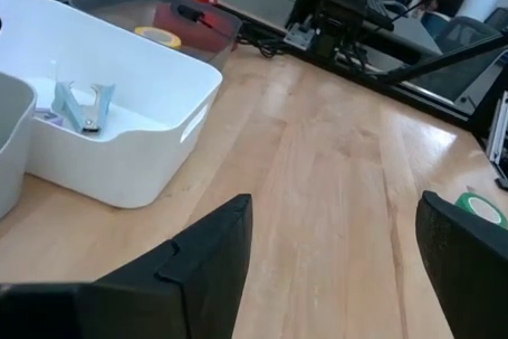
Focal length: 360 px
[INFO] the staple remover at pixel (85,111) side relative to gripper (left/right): Left
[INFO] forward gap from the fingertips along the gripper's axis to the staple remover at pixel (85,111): 22 cm
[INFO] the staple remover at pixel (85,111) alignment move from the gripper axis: Left 21 cm; down 3 cm
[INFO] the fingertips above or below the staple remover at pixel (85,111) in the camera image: Below
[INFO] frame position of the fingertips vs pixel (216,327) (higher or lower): Higher
